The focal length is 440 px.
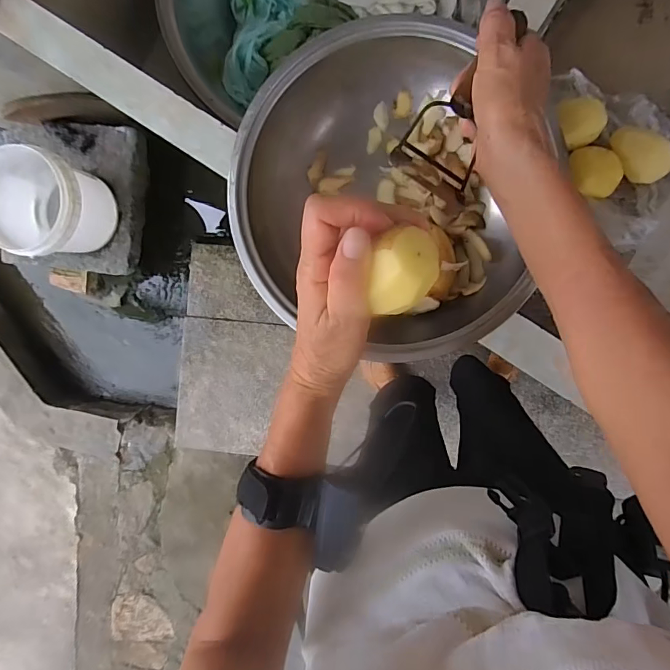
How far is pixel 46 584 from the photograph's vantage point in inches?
58.61

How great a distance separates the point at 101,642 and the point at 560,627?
170.3 cm

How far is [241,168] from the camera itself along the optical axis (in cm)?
38.0

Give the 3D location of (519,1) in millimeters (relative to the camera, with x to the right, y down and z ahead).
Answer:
(173, -311, 386)

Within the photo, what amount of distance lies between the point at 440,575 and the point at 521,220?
24.8cm

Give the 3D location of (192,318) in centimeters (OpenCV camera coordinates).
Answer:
(-39.8, -5.2, 130.7)

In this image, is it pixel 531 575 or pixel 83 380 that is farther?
pixel 83 380

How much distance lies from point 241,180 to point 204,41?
0.354 m

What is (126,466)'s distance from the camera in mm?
1412

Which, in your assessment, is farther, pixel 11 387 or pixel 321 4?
pixel 11 387

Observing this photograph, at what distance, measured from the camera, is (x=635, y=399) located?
0.250 meters

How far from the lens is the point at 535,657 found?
0.207 metres

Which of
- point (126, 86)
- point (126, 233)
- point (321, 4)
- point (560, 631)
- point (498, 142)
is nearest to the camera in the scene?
point (560, 631)

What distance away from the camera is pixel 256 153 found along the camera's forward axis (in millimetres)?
382

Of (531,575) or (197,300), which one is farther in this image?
(197,300)

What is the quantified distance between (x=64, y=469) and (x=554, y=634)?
1567 millimetres

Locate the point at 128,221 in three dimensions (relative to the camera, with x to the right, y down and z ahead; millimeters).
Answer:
(-542, -308, 1229)

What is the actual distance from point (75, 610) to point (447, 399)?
4.401 feet

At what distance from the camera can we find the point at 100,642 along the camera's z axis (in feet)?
4.831

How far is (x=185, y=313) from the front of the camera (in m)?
1.327

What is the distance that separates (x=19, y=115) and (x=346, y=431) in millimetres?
1139

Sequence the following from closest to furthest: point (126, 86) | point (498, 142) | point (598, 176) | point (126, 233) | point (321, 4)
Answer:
point (498, 142) < point (598, 176) < point (126, 86) < point (321, 4) < point (126, 233)

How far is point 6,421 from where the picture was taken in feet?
4.842
